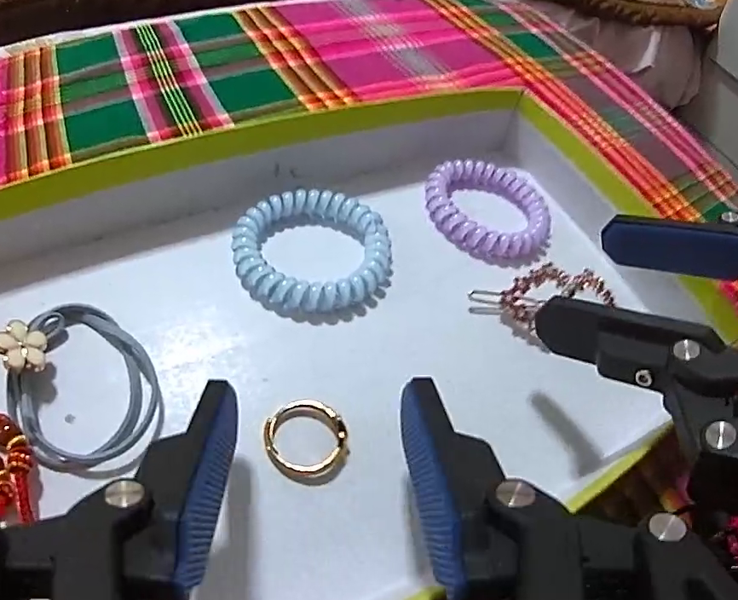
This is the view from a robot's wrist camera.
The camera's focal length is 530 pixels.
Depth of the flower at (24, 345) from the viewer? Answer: 5.0 inches.
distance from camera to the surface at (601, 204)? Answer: 8.1 inches.
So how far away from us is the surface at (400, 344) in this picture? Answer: 6.6 inches.
